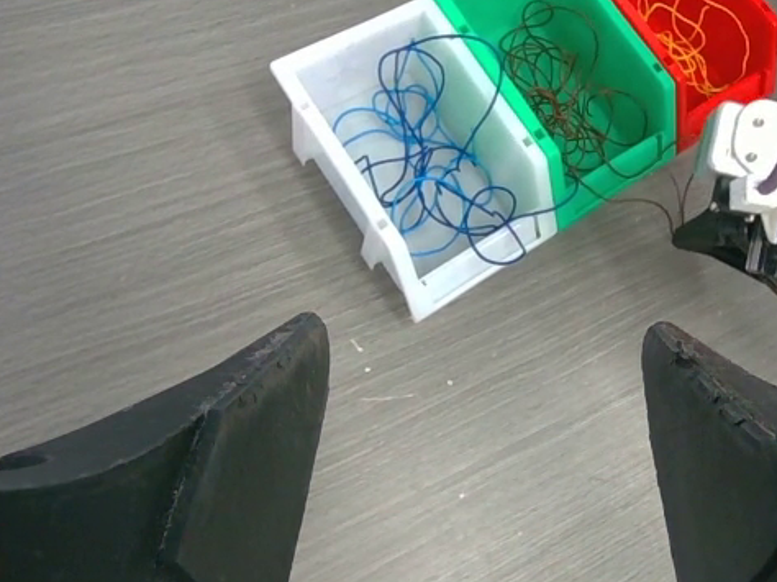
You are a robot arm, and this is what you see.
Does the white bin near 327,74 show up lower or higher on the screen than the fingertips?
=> higher
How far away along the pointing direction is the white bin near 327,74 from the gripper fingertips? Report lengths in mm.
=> approximately 300 millimeters
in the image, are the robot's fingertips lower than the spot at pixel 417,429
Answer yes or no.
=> no
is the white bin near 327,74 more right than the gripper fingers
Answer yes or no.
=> no
